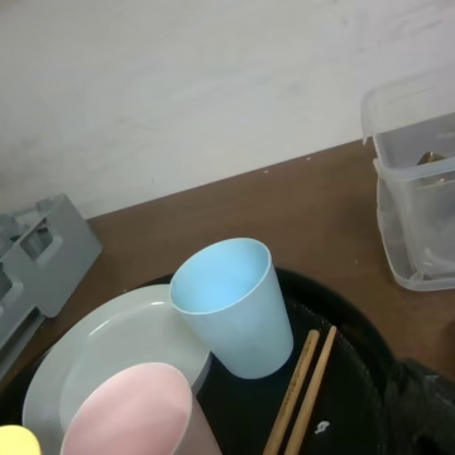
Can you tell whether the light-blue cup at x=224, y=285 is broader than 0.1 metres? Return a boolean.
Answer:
False
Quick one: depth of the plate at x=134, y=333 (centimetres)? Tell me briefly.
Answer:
The plate at x=134, y=333 is at a depth of 41.3 centimetres.
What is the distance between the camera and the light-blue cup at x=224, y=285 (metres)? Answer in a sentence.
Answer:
Measured from the camera, the light-blue cup at x=224, y=285 is 0.325 metres away.
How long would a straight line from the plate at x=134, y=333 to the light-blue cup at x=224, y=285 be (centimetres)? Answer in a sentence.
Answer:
Measured in 3D, the distance from the plate at x=134, y=333 to the light-blue cup at x=224, y=285 is 13.5 centimetres.
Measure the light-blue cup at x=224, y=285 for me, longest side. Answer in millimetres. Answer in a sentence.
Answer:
The maximum extent of the light-blue cup at x=224, y=285 is roughly 101 millimetres.
